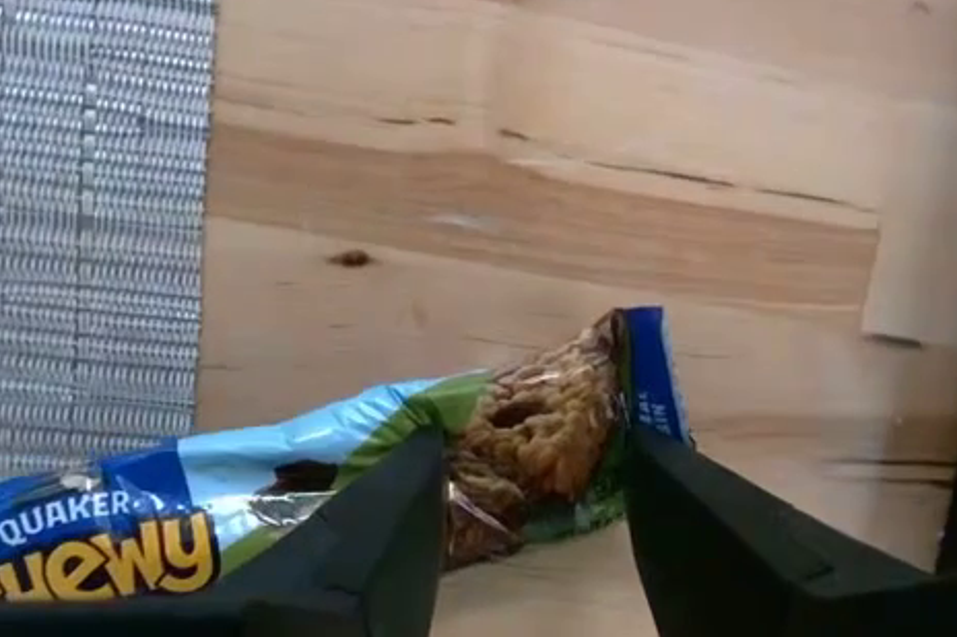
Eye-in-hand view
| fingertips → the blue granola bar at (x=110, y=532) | 6.7 centimeters. |
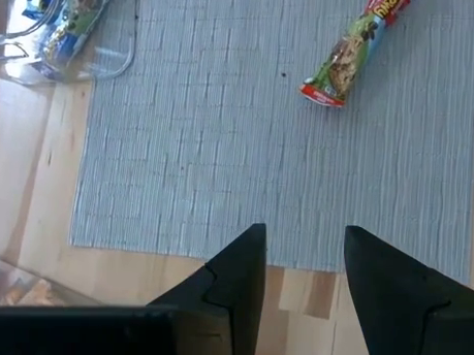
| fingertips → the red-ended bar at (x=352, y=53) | 22.0 centimeters. |
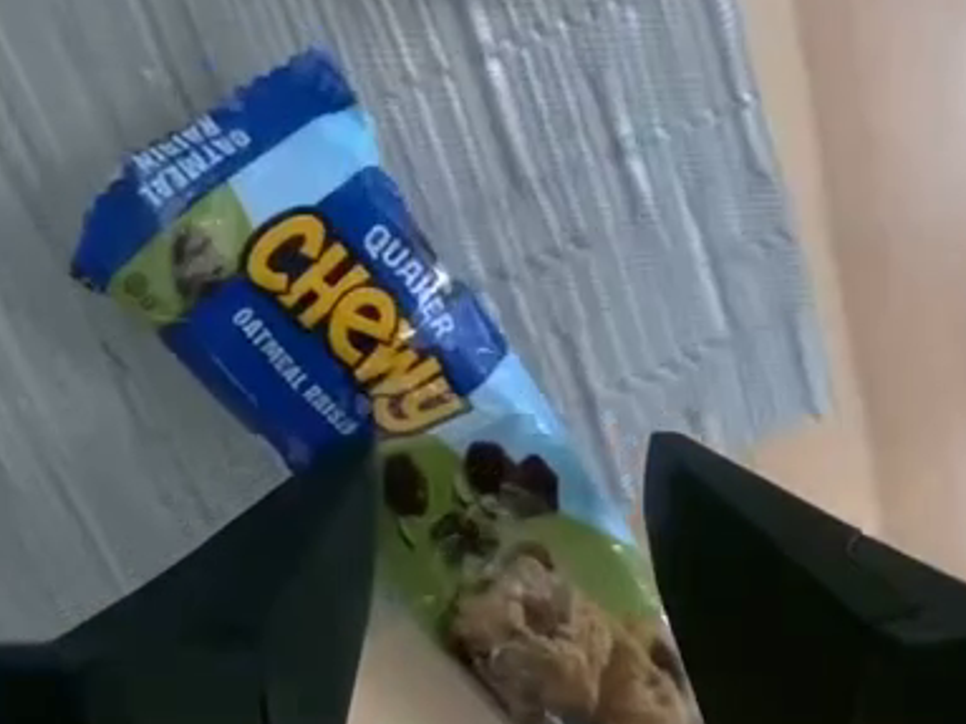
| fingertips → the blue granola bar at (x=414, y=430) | 1.4 centimeters. |
